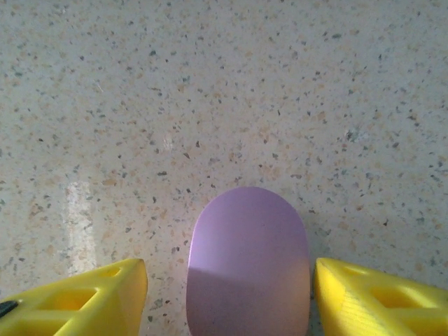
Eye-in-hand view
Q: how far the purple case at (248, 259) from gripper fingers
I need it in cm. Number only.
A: 1.0
